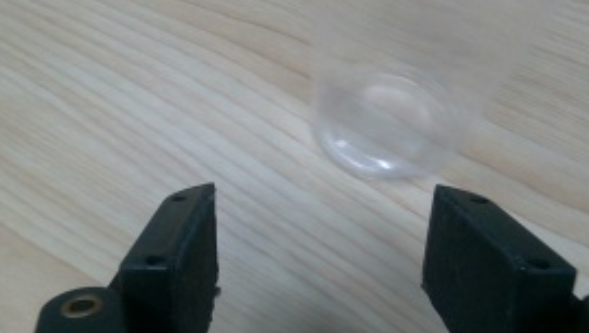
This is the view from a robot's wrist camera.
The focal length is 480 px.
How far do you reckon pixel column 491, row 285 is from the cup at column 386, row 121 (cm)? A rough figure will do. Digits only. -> 9
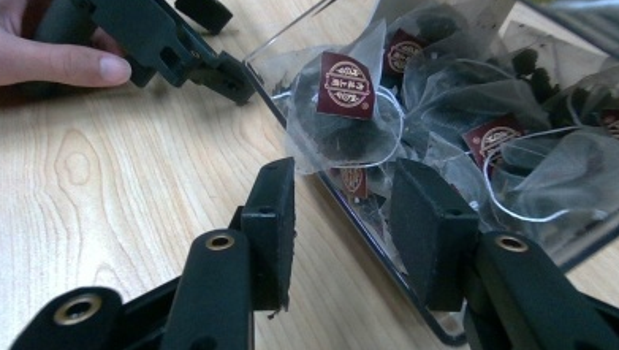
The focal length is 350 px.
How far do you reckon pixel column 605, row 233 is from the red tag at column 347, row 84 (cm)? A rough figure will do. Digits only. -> 10
